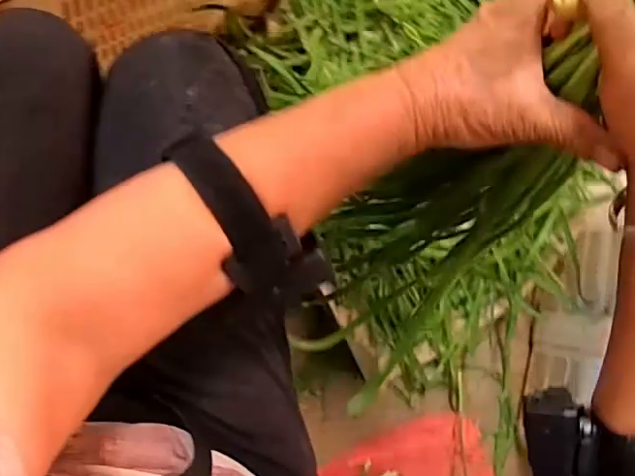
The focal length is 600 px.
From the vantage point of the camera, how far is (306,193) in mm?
262

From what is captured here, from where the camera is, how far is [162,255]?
0.803 ft

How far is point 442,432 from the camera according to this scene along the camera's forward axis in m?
0.896

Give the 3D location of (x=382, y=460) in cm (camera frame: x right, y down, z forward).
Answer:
(9.8, 33.9, 86.0)

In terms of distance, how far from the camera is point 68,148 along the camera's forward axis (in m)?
0.377

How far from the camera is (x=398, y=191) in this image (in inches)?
17.29

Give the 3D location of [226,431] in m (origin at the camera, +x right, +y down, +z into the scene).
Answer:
(-0.061, 0.127, 0.376)

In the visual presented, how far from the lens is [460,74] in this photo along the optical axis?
10.57 inches

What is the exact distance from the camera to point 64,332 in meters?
0.216

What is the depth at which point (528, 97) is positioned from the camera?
0.862ft

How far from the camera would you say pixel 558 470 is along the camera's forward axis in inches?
11.58

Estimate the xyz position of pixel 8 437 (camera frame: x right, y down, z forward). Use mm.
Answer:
(-104, 65, 171)
